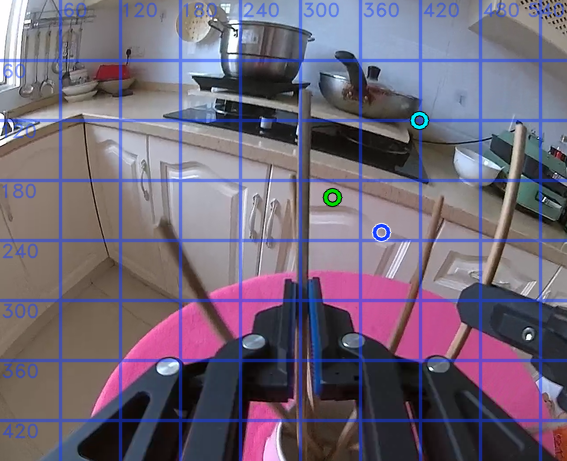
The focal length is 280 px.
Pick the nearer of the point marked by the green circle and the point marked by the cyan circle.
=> the point marked by the green circle
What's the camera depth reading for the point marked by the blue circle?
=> 22.9 in
